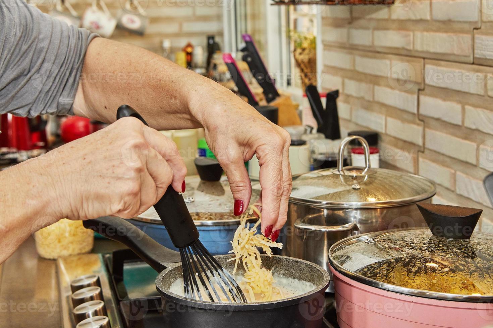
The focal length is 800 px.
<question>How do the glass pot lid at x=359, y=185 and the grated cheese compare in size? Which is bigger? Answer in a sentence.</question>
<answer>Going by longest dimension, the larger of the glass pot lid at x=359, y=185 and the grated cheese is the glass pot lid.</answer>
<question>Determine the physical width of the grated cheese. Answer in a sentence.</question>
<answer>Measured across, the grated cheese comes to 2.7 inches.</answer>
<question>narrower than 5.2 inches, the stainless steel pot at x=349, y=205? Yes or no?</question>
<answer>No</answer>
